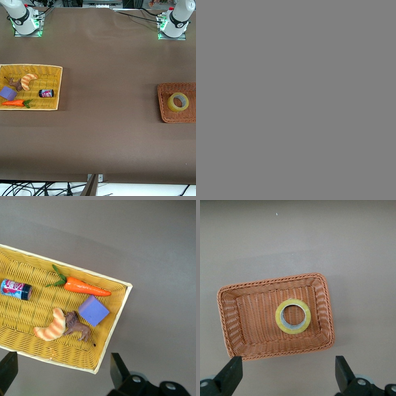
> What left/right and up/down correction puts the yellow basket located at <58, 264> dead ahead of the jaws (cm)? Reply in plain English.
Pointing the fingers straight at the yellow basket located at <58, 264> calls for a shift of 3.2cm left and 11.9cm up.
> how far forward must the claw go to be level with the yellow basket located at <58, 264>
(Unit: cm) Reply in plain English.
Along the gripper's pointing direction, the yellow basket located at <58, 264> lies ahead of the fingertips by 26.4cm.
